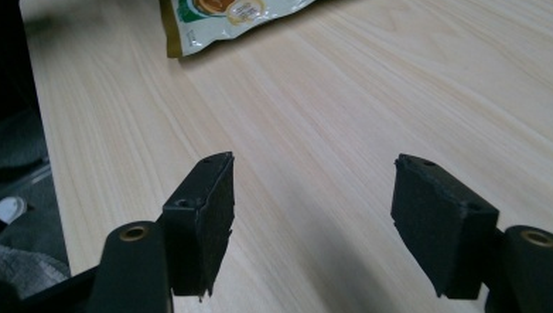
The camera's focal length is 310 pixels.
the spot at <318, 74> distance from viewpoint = 196 mm
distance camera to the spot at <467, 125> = 156 mm
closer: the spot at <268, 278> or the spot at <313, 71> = The spot at <268, 278>
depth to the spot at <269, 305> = 134 mm
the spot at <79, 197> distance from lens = 187 mm
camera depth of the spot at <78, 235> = 173 mm
